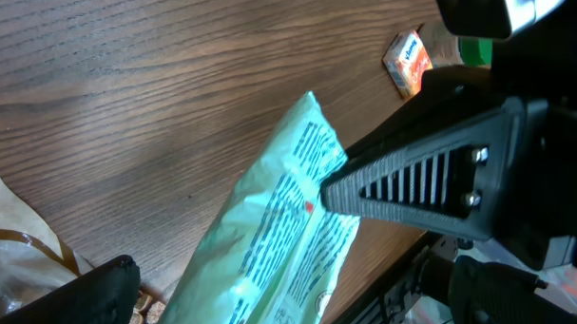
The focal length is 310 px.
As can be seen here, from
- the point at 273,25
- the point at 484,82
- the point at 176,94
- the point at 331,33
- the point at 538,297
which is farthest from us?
the point at 331,33

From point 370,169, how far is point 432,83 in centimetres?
6.2

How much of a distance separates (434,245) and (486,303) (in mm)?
475

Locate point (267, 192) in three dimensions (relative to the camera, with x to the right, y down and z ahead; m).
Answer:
(-0.007, 0.010, 0.105)

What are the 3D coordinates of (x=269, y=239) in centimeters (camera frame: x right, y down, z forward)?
(-0.6, 2.5, 10.0)

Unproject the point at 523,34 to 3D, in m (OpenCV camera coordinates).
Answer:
(0.100, -0.054, 0.129)

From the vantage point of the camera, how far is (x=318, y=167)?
0.125 meters

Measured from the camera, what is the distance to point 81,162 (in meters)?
0.216

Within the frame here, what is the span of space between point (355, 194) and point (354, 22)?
0.938 ft

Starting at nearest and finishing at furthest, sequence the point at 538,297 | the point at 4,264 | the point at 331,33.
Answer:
the point at 538,297
the point at 4,264
the point at 331,33

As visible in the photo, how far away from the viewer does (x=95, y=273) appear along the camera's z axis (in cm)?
7.7

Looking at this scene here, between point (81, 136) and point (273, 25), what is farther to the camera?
point (273, 25)

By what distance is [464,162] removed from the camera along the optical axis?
126 millimetres

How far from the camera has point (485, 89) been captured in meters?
0.125

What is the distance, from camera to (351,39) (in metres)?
0.353

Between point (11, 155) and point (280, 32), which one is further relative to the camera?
point (280, 32)

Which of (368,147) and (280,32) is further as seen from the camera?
(280,32)

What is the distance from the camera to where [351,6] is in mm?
346

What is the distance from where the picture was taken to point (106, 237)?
0.232m

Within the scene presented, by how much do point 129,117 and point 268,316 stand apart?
7.41 inches

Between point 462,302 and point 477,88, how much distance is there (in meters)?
0.090

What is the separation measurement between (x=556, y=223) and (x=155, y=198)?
249 millimetres

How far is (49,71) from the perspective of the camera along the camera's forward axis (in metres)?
0.199
